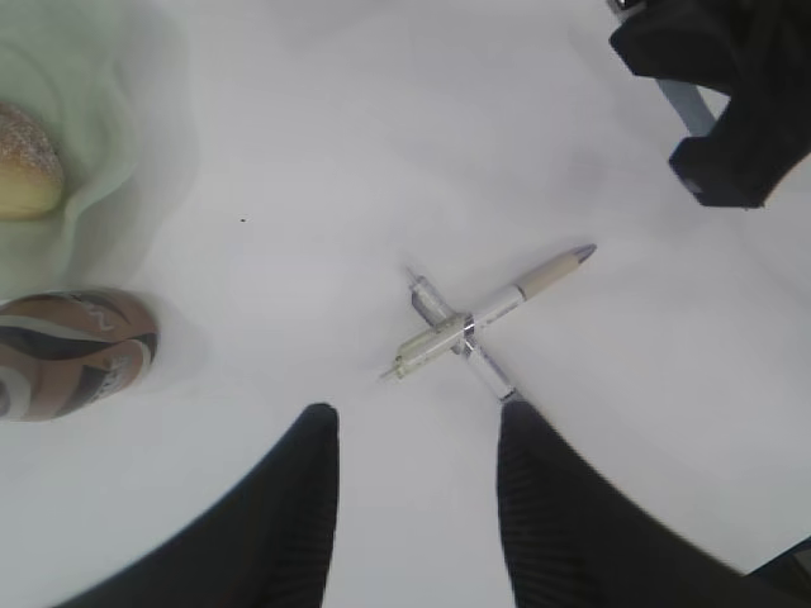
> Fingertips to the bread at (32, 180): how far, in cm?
28.0
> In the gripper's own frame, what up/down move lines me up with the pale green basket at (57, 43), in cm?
7.2 up
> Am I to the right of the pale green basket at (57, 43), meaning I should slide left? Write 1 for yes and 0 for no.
1
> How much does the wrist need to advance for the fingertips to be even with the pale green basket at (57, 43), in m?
0.268
